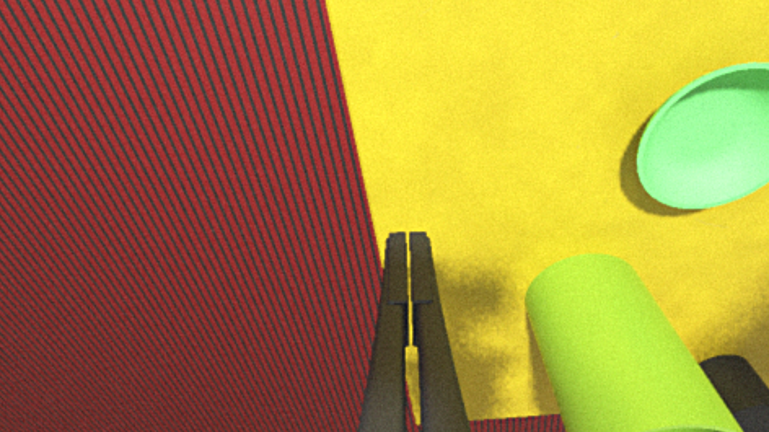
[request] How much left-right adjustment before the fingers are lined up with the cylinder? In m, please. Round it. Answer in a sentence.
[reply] Measured sideways from the fingers, the position of the cylinder is 0.27 m to the right.
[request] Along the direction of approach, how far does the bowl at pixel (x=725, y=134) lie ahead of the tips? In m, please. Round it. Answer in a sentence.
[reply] The gripper's remaining advance to be level with the bowl is 0.11 m.
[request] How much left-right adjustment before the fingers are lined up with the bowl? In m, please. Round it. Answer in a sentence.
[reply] The side-to-side move that centers the gripper on the bowl is 0.19 m to the right.
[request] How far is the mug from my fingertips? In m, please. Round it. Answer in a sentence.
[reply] From the fingertips, the distance to the mug comes to 0.16 m.
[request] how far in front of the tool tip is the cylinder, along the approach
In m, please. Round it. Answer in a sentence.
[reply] Counting only the direction the gripper points, the cylinder is ahead of the jaw tips by 0.08 m.
